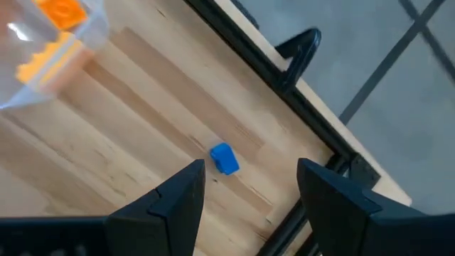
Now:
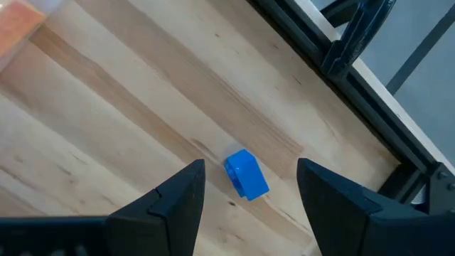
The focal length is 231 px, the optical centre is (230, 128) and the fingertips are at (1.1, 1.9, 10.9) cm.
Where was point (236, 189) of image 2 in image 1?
[218, 169]
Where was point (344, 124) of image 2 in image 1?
[292, 125]
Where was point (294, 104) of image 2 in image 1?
[257, 111]
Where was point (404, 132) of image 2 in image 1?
[333, 132]
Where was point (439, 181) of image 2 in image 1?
[357, 165]
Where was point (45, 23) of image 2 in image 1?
[94, 58]
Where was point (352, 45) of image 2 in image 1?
[294, 74]
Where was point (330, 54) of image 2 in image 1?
[280, 79]
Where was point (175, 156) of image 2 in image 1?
[177, 147]
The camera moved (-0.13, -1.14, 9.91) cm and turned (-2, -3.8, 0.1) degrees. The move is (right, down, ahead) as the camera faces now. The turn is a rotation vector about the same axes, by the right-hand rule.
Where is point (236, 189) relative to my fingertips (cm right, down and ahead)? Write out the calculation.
In image 1: (218, 169)
Lens distortion: small
Without the rotation = (218, 169) rotated by (2, 3.8, -0.1) degrees = (233, 161)
Shift in y = 161 - 189 = -28 px
Pixels from centre = 161 - 128 = 33 px
Depth = (focal length × move down - pixels from centre × move ahead) / shift = (231 × (-1.14) - 33 × 9.91) / (-28) = (-263.34 - 327.03) / (-28) = -590.37 / (-28) = 21.1 cm
Right of the camera = (x - centre x) × depth / focal length = (236 - 230) × 21.1 / 231 = 0.5 cm
Down from the camera = (y - centre y) × depth / focal length = (189 - 128) × 21.1 / 231 = 5.6 cm
Offset = (right, down, depth) - fingertips = (0.5, 5.6, 21.1) - (1.1, 1.9, 10.9) = (-0.6, 3.7, 10.2) cm
Would closing now pinch that exact spot? no
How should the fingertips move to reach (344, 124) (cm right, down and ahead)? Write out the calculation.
In image 1: (292, 125)
Lens distortion: small
Without the rotation = (292, 125) rotated by (2, 3.8, -0.1) degrees = (309, 117)
Shift in x = 309 - 344 = -35 px
Pixels from centre = 309 - 230 = 79 px
Depth = (focal length × move right - pixels from centre × move ahead) / shift = (231 × (-0.13) - 79 × 9.91) / (-35) = (-30.03 - 782.89) / (-35) = -812.92 / (-35) = 23.2 cm
Right of the camera = (x - centre x) × depth / focal length = (344 - 230) × 23.2 / 231 = 11.4 cm
Down from the camera = (y - centre y) × depth / focal length = (124 - 128) × 23.2 / 231 = -0.4 cm
Offset = (right, down, depth) - fingertips = (11.4, -0.4, 23.2) - (1.1, 1.9, 10.9) = (10.3, -2.3, 12.3) cm
Would closing now pinch that exact spot? no
